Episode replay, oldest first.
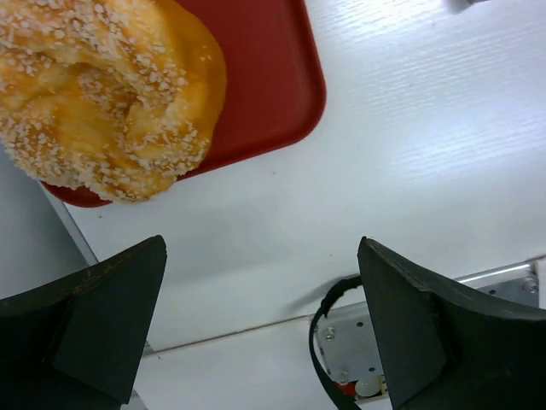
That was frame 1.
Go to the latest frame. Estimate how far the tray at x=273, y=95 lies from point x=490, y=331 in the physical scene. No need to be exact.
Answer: Approx. 21cm.
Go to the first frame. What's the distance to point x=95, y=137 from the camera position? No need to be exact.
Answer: Approx. 18cm.
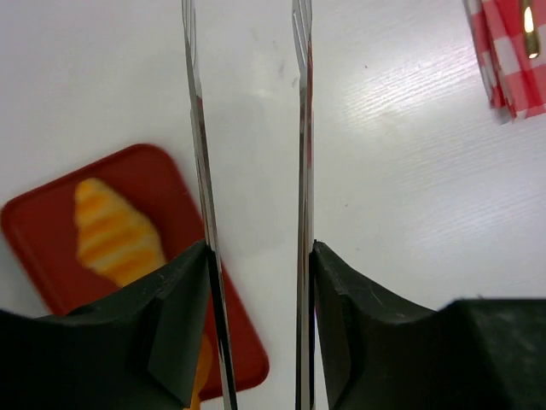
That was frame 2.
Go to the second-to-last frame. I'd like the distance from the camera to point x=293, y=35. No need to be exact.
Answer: Approx. 22cm.
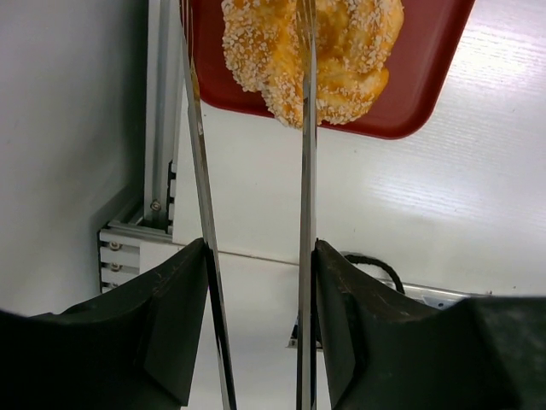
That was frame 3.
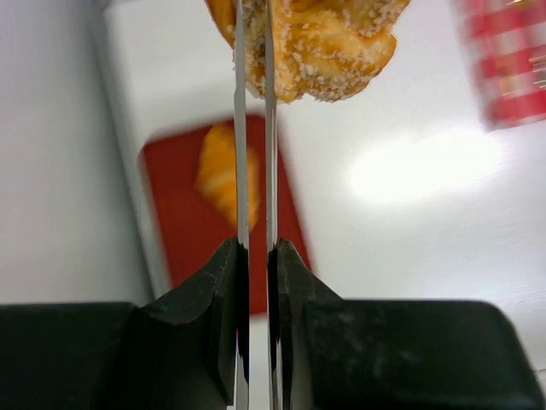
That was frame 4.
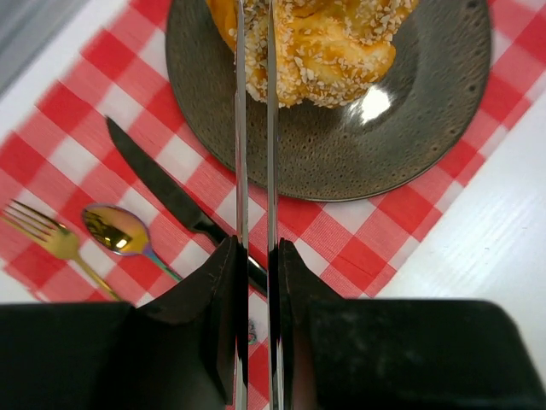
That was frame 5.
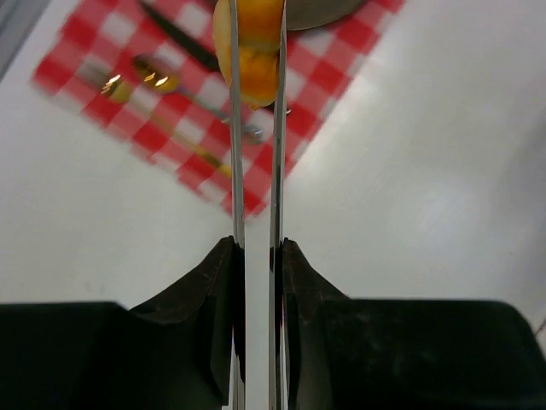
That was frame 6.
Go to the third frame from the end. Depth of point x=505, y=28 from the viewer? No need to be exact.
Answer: Approx. 48cm.
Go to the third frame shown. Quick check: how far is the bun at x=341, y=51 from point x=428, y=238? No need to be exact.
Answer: Approx. 24cm.
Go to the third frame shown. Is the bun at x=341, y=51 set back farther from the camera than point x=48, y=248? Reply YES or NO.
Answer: NO.
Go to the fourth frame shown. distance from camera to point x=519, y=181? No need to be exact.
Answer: Approx. 48cm.
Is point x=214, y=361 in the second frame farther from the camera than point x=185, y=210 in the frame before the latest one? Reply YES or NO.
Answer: YES.
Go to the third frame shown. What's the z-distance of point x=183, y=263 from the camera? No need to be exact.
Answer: Approx. 11cm.
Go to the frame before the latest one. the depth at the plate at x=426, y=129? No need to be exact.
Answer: Approx. 25cm.
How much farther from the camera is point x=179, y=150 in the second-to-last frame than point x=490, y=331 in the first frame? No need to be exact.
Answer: 21cm.
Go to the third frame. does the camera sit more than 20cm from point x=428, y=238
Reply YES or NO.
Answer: YES.
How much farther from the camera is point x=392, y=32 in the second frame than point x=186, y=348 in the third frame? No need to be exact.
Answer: 18cm.
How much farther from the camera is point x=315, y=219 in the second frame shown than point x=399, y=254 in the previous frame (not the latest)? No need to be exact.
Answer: 8cm.
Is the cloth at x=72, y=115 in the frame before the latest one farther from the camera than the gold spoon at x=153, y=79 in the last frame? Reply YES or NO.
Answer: NO.
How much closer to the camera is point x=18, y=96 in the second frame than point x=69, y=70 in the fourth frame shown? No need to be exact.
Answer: 13cm.
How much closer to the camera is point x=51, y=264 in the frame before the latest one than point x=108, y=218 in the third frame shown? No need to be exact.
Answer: 12cm.
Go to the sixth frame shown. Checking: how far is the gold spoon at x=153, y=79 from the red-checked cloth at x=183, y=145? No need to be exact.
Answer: Approx. 8cm.
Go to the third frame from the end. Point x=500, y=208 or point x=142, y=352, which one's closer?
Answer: Point x=142, y=352.
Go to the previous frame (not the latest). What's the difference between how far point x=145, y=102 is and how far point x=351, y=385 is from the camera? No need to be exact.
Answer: Approx. 24cm.
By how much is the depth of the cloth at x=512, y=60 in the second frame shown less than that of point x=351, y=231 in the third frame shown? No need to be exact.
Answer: 8cm.
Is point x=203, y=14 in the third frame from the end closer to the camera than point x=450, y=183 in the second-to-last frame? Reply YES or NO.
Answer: NO.
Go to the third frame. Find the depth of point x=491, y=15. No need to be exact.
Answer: Approx. 27cm.
